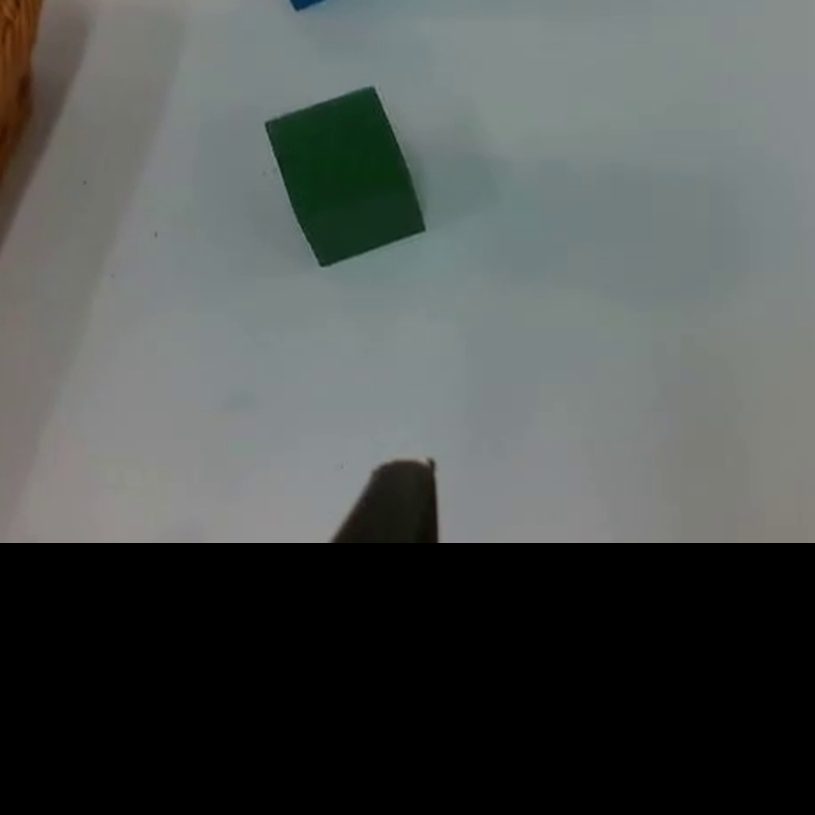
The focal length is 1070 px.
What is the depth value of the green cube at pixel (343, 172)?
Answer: 43.3 centimeters
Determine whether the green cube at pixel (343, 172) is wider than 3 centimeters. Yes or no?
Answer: yes
